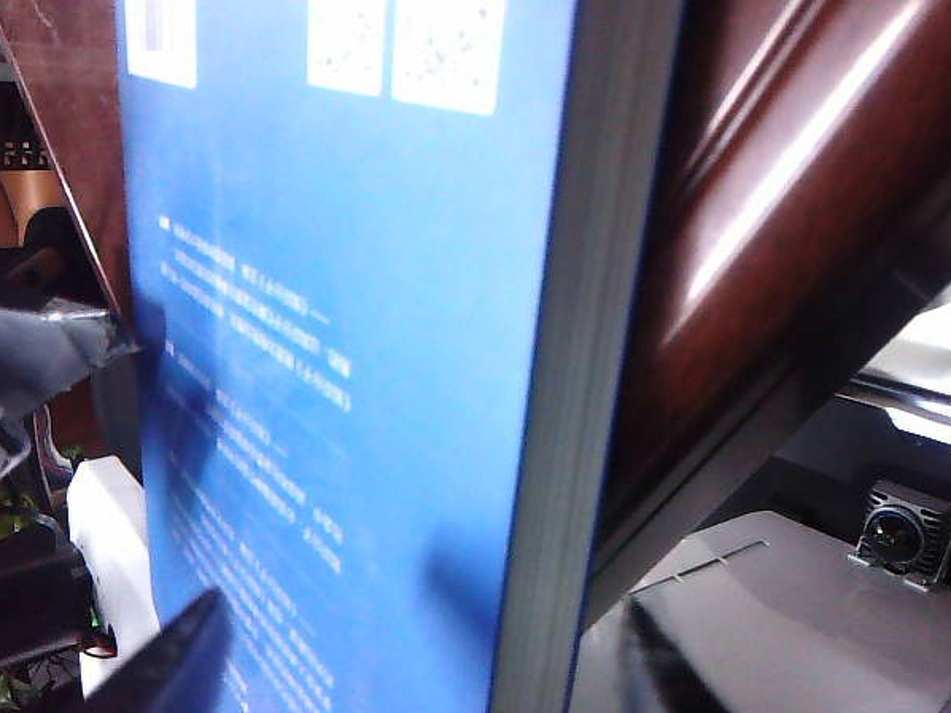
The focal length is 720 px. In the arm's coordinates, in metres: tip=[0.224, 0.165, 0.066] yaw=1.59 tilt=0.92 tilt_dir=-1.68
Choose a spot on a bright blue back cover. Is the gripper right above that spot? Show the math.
Bright blue back cover: pixel (339, 234)
Where the gripper would land: (449, 611)
Offset right in the image ≈ -0.036 m
Offset up in the image ≈ 0.053 m
Image right, in the arm's axes = (cos(yaw), sin(yaw)) = (cos(1.59), sin(1.59)) = (-0.019, 1.000)
Image up, in the arm's axes = (-sin(yaw), cos(yaw)) = (-1.000, -0.019)
Move = offset right * image right + offset up * image up = -0.036 * (-0.019, 1.000) + 0.053 * (-1.000, -0.019) = (-0.052, -0.037) m
Goal = tip + move = (0.224, 0.165) + (-0.052, -0.037) = (0.172, 0.128) m
Distance to move = sqrt((-0.052)^2 + (-0.037)^2) = 0.064 m
Lined up (within 0.02 m)? 0.064 >= 0.02, so no
